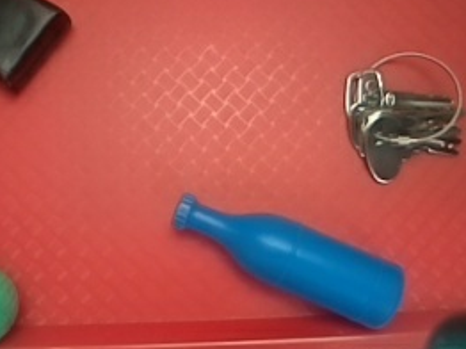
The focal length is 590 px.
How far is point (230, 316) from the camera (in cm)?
29.2
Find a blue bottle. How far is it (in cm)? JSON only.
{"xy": [289, 257], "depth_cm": 27.2}
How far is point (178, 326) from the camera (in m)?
0.288
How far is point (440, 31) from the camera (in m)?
0.304
